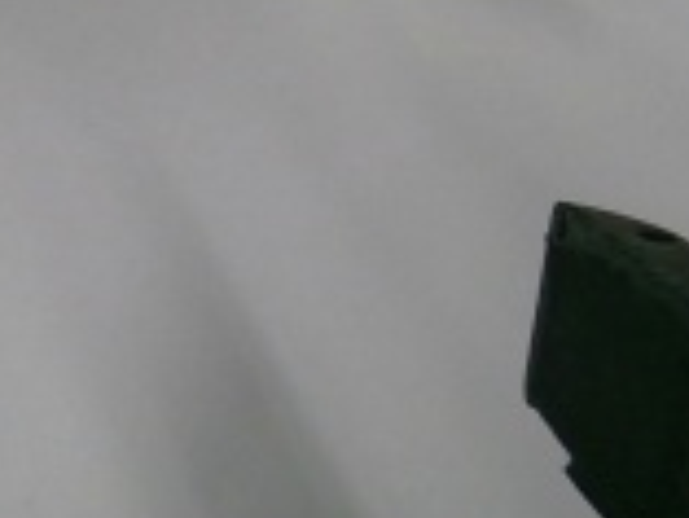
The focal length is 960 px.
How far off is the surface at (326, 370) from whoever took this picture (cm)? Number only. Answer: 17.5
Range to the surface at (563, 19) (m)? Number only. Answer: 0.213
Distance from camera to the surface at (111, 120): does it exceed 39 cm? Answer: No.
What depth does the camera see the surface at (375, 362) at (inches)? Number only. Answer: 6.9
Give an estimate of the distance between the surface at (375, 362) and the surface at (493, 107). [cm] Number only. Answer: 6.1
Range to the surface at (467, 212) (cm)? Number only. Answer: 19.1
